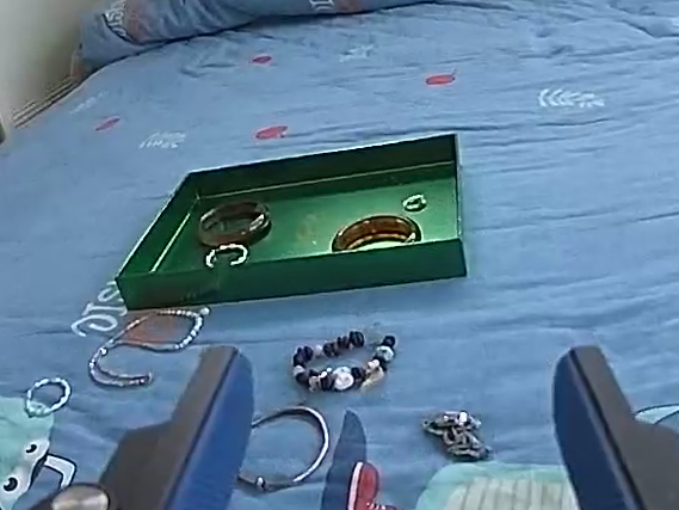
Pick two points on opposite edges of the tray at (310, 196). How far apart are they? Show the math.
Real size ≈ 31.0 cm
Edge pixels: (137, 243), (458, 204)
Apparent size = √((458 - 137)² + (243 - 204)²) = 323 px
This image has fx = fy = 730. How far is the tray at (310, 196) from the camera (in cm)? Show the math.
Depth = focal length · real size / apparent size = 730 · 31.0 / 323 = 70.1 cm
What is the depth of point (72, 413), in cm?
49.3
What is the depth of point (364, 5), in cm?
155.7
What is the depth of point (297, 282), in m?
0.583
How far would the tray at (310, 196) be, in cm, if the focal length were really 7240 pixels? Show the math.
Depth = focal length · real size / apparent size = 7240 · 31.0 / 323 = 694.9 cm
